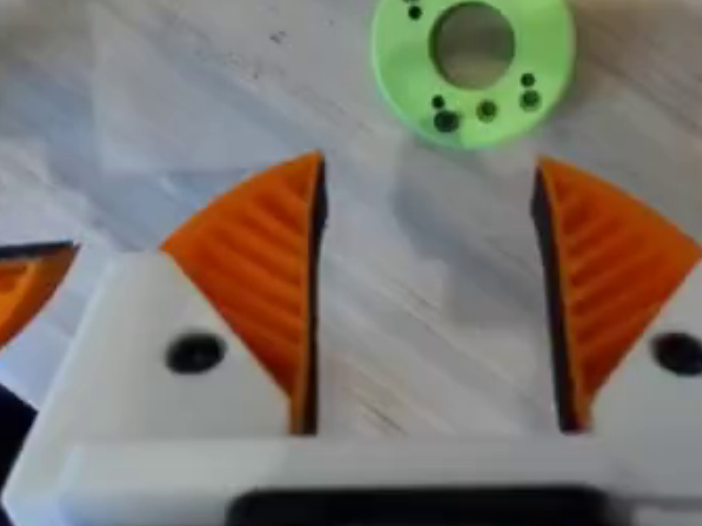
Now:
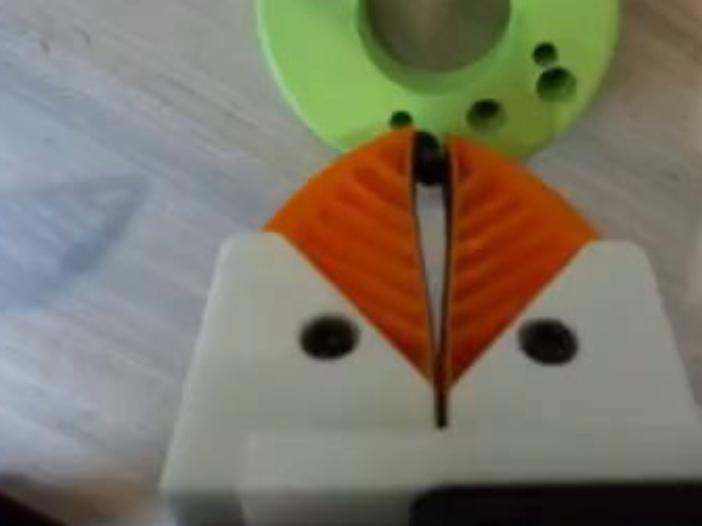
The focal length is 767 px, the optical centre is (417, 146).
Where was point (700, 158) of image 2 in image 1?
[649, 162]
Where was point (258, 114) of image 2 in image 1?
[377, 123]
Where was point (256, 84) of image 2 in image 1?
[378, 104]
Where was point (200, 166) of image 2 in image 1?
[336, 156]
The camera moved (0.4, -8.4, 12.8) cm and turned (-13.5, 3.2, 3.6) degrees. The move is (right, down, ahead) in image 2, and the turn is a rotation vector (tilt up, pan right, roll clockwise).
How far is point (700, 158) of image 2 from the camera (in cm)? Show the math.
In image 1: (649, 162)
Lens distortion: small
Without the rotation = (649, 162) rotated by (13.5, -3.2, -3.6) degrees = (603, -34)
Disparity in y = -34 - 158 = -192 px
Pixels from centre = -34 - 146 = -180 px
Depth = (focal length · move down - pixels from centre · move ahead) / disparity = (767 · (-8.4) - (-180) · 12.8) / (-192) = (-6442.8 - (-2304)) / (-192) = -4138.8 / (-192) = 21.6 cm
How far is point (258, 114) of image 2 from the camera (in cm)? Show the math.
In image 1: (377, 123)
Lens distortion: small
Without the rotation = (377, 123) rotated by (13.5, -3.2, -3.6) degrees = (324, -59)
Disparity in y = -59 - 114 = -173 px
Pixels from centre = -59 - 146 = -205 px
Depth = (focal length · move down - pixels from centre · move ahead) / disparity = (767 · (-8.4) - (-205) · 12.8) / (-173) = (-6442.8 - (-2624)) / (-173) = -3818.8 / (-173) = 22.1 cm
